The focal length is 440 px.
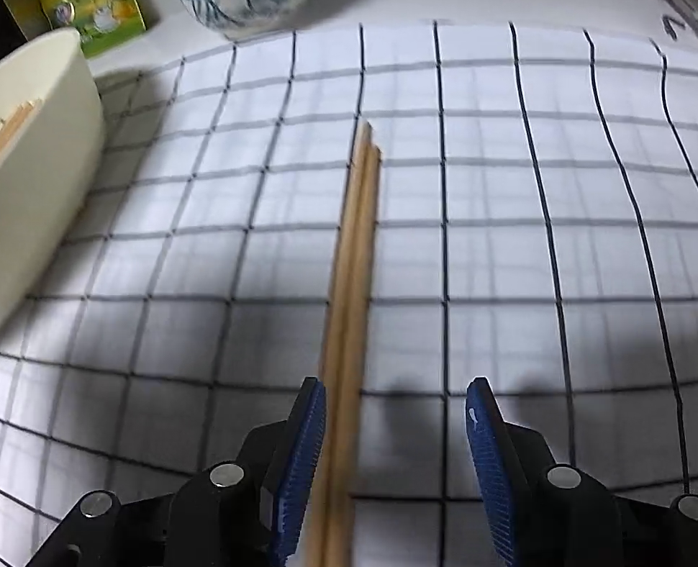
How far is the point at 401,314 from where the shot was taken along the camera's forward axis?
0.577 feet

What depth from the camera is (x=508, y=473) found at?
76 mm

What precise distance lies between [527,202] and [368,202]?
75 millimetres

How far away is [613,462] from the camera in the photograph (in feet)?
0.427

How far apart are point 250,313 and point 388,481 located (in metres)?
0.091

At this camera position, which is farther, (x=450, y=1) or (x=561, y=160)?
(x=450, y=1)

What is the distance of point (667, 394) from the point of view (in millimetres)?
136

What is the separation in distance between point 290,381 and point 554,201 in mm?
143

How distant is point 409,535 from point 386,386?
5.7 cm

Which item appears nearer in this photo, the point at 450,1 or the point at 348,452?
the point at 348,452

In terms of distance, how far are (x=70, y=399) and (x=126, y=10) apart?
40.6 cm

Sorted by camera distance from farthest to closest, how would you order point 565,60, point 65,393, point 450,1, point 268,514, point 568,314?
point 450,1, point 565,60, point 65,393, point 568,314, point 268,514

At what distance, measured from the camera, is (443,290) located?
178 mm

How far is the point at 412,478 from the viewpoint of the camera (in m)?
0.144

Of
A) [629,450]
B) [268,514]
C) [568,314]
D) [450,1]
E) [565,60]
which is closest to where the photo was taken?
[268,514]

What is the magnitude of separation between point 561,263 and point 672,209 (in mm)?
74

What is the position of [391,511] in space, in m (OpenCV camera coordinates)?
(0.013, 0.079, 0.139)

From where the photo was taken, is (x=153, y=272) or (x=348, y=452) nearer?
(x=348, y=452)

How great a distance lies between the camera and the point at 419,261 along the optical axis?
0.612 ft

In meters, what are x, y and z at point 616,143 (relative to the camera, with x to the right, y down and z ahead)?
(0.143, -0.077, 0.200)

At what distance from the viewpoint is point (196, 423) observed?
168 mm

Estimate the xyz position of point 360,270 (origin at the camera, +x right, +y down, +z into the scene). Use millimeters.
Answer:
(5, -5, 188)

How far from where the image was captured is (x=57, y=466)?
16.8 cm
